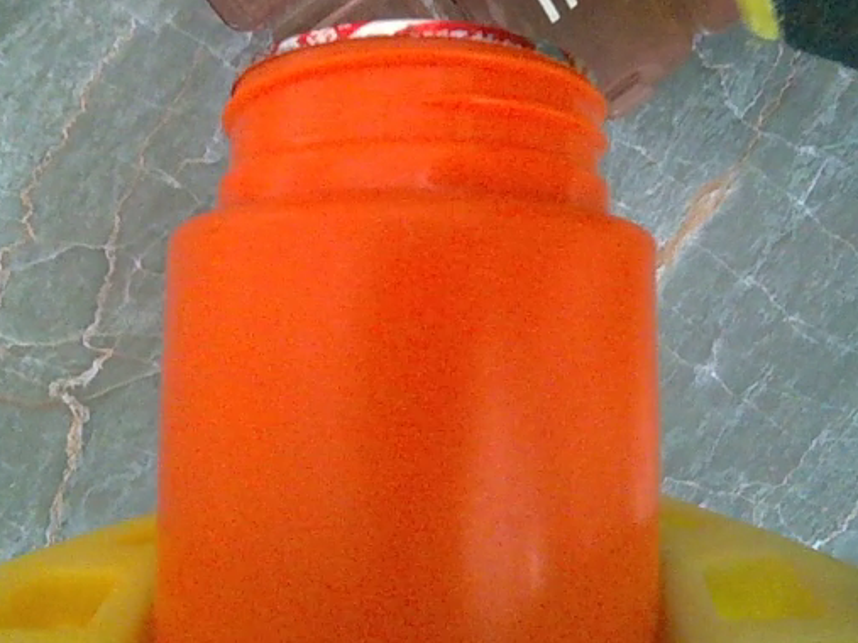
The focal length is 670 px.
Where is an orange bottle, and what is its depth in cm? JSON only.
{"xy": [408, 467], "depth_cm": 5.4}
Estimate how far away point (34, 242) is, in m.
0.117
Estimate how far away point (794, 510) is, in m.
0.160
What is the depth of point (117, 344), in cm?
12.4
